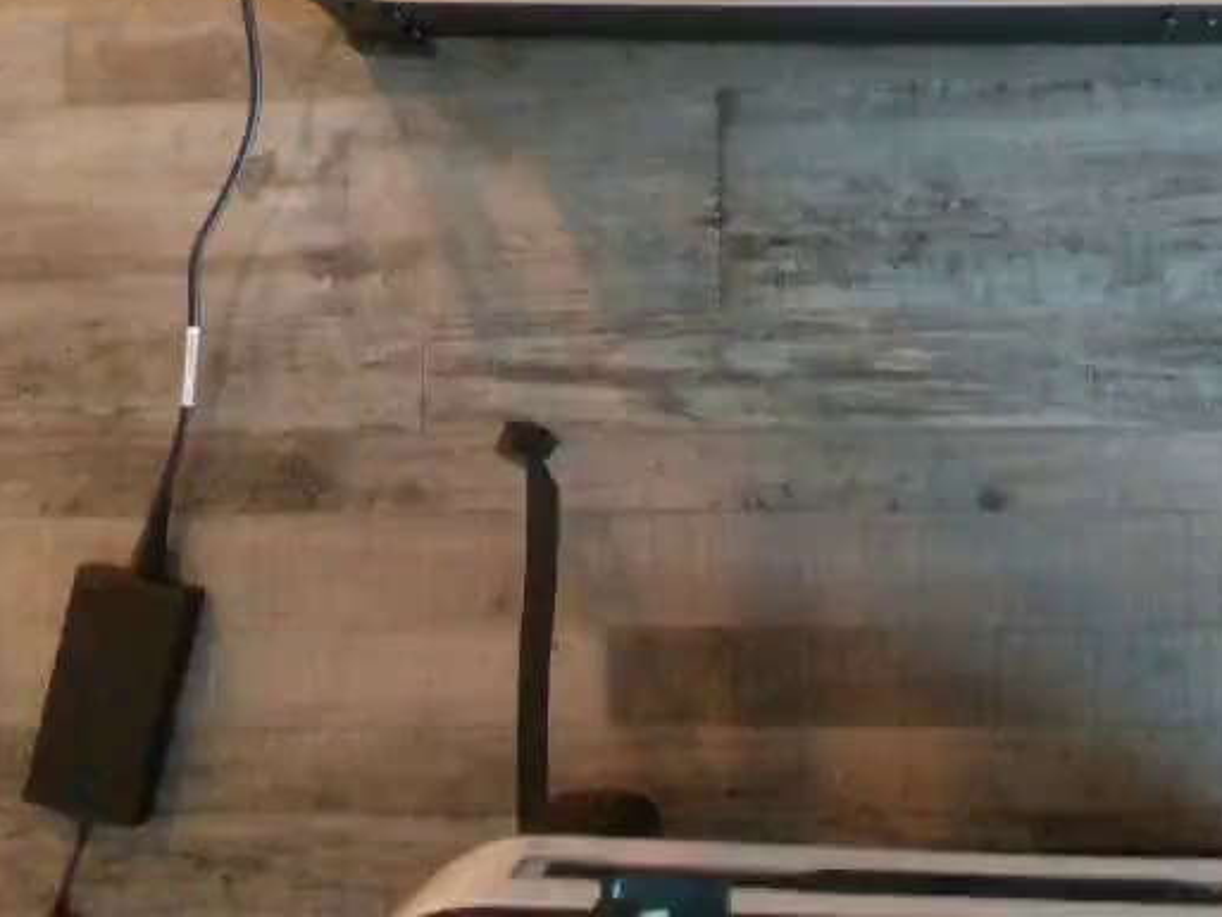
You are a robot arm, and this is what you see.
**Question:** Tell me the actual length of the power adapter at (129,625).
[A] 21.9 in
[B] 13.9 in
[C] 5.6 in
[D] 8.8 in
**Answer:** C

